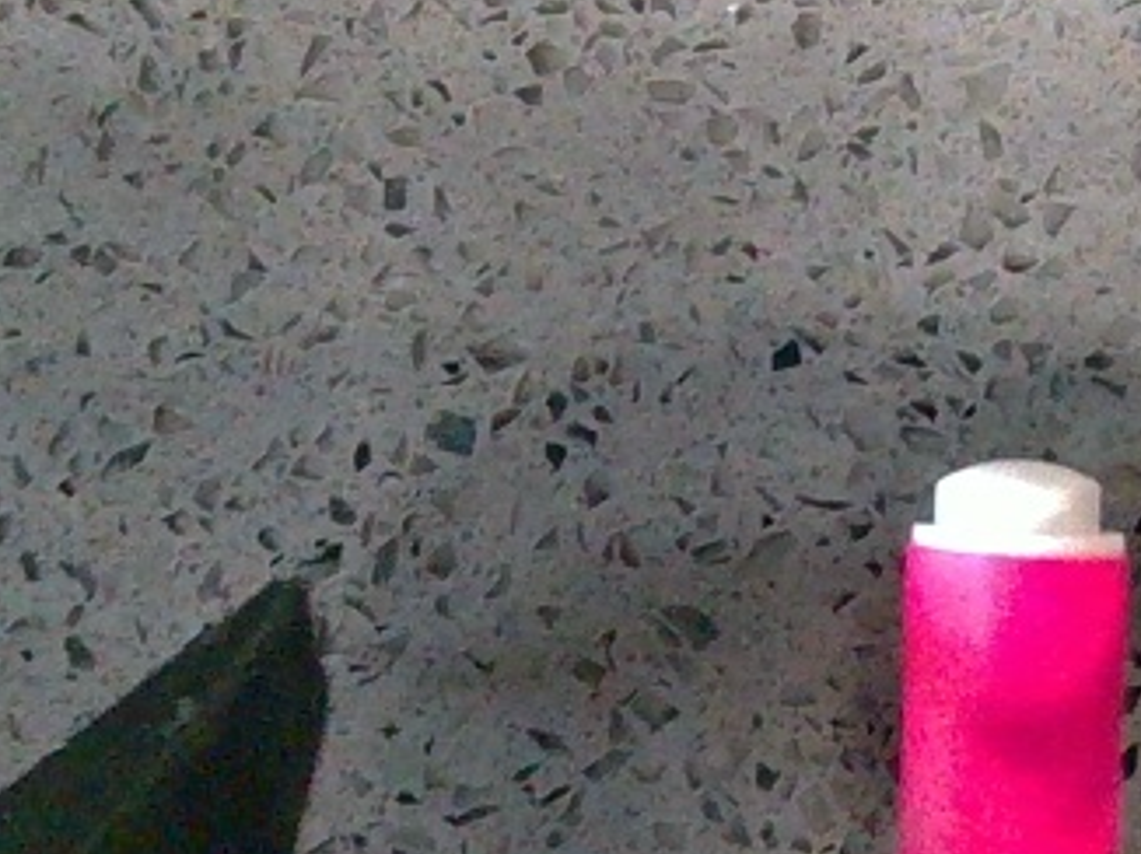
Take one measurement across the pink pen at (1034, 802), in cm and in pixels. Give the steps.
Real span: about 1.3 cm
Opposite edges: (905, 799), (1118, 805)
Apparent span = sqrt((1118 - 905)^2 + (805 - 799)^2) = 213 px
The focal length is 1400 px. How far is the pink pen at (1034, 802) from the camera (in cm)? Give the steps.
Depth = focal length * real span / apparent span = 1400 * 1.3 / 213 = 8.5 cm
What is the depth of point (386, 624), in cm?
10.5
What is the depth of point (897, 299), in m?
0.104
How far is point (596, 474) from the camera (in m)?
0.104
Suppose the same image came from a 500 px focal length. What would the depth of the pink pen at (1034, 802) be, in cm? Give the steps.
Depth = focal length * real span / apparent span = 500 * 1.3 / 213 = 3.1 cm
